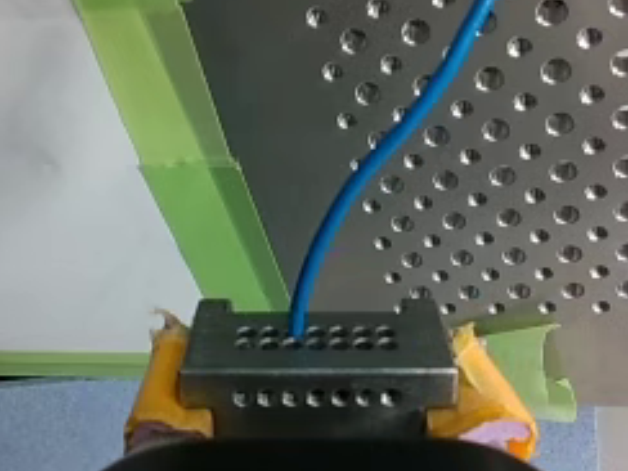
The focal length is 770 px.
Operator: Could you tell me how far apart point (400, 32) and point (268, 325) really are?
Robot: 15.1cm.
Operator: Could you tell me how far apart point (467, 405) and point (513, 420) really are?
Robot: 0.7cm.
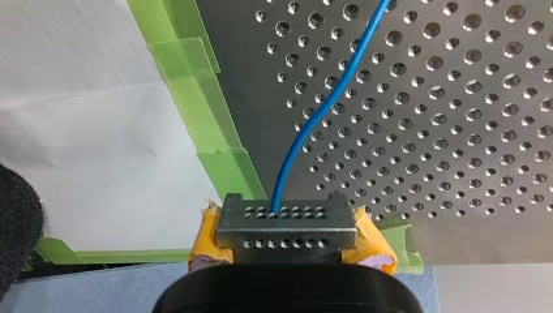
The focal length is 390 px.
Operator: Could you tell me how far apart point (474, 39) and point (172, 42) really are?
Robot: 17.9cm.
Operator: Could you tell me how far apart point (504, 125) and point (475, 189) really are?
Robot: 5.8cm.
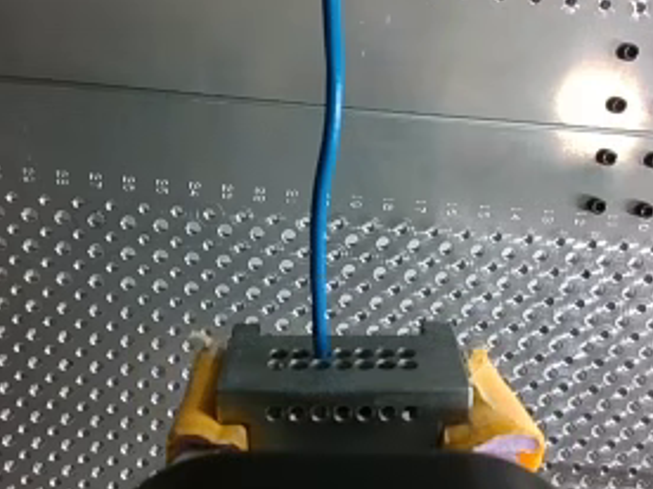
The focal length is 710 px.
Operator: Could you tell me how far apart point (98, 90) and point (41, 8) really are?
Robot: 5.3cm.
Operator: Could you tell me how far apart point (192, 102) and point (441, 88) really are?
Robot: 14.7cm.
